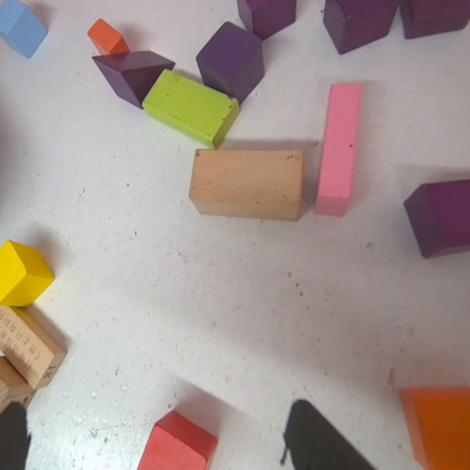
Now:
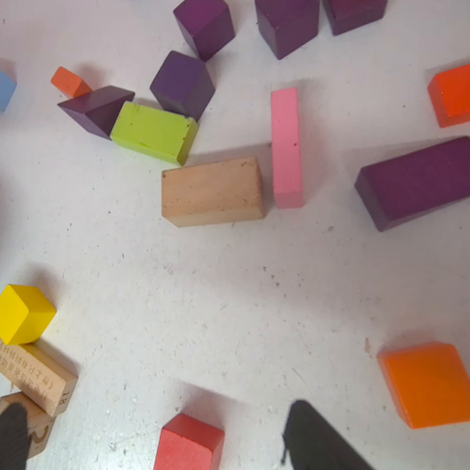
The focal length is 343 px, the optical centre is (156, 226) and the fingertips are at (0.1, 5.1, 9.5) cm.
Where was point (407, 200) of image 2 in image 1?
[463, 229]
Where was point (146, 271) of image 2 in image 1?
[158, 254]
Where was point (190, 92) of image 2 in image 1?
[239, 70]
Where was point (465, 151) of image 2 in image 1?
out of view
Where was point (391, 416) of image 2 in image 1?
[406, 457]
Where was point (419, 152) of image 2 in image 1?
out of view
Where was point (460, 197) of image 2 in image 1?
out of view
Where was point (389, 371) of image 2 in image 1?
[412, 409]
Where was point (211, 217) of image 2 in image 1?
[241, 209]
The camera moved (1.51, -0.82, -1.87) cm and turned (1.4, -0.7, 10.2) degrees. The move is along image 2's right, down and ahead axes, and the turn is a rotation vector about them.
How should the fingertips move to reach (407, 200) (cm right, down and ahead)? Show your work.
Match in image 1: (463, 229)
Lens distortion: small
Without the rotation = (463, 229) rotated by (-1.4, 0.7, -10.2) degrees = (467, 182)
Shift in x = 467 - 407 = 60 px
Pixels from centre = 467 - 156 = 311 px
Depth = (focal length * move right - pixels from centre * move ahead) / shift = (343 * 1.51 - 311 * (-1.87)) / 60 = (517.93 - (-581.57)) / 60 = 1099.5 / 60 = 18.3 cm
Right of the camera = (x - centre x) * depth / focal length = (407 - 156) * 18.3 / 343 = 13.4 cm
Down from the camera = (y - centre y) * depth / focal length = (200 - 226) * 18.3 / 343 = -1.4 cm
From the fingertips = (right, down, depth) - fingertips = (13.4, -1.4, 18.3) - (0.1, 5.1, 9.5) = (13.3, -6.5, 8.8) cm
Between the fingers? no
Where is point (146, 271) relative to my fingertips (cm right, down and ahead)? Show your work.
Match in image 1: (158, 254)
Lens distortion: small
Without the rotation = (158, 254) rotated by (-1.4, 0.7, -10.2) degrees = (168, 261)
Shift in x = 168 - 146 = 22 px
Pixels from centre = 168 - 156 = 12 px
Depth = (focal length * move right - pixels from centre * move ahead) / shift = (343 * 1.51 - 12 * (-1.87)) / 22 = (517.93 - (-22.44)) / 22 = 540.37 / 22 = 24.6 cm
Right of the camera ~ -0.7 cm
Down from the camera ~ 3.0 cm
From the fingertips = (right, down, depth) - fingertips = (-0.7, 3.0, 24.6) - (0.1, 5.1, 9.5) = (-0.8, -2.1, 15.1) cm
Between the fingers? no
